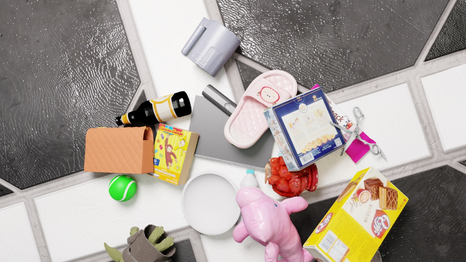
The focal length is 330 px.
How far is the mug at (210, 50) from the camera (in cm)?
79.0
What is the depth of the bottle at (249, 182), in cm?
79.0
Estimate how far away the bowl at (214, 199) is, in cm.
79.5
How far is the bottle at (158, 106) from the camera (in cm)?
80.6
